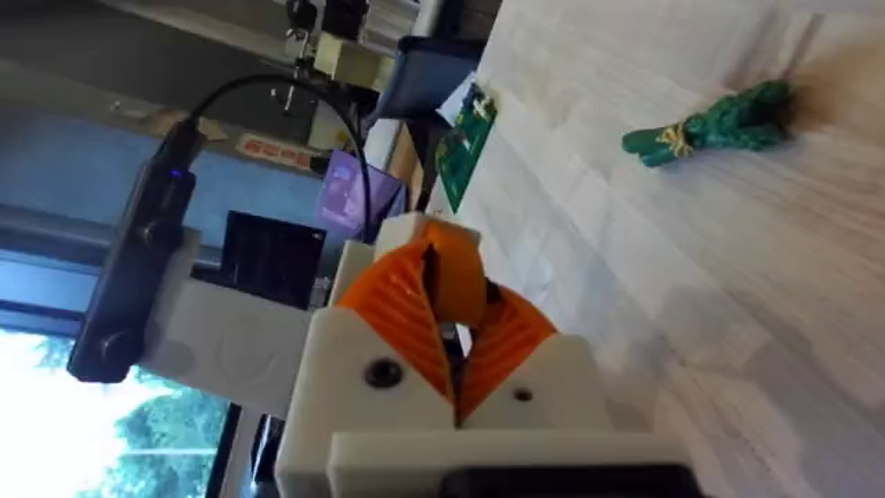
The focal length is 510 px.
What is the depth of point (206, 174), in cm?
299.6
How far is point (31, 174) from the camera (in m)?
2.681
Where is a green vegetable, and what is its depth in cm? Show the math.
Pixel: (712, 125)
Opposite edges: (642, 161), (788, 106)
Span in the image = √((788 - 642)² + (161 - 106)²) = 156 px
Physical span ≈ 8.8 cm
Distance = focal length · physical span / span in the image = 510 · 8.8 / 156 = 28.8 cm
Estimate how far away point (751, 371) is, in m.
0.241
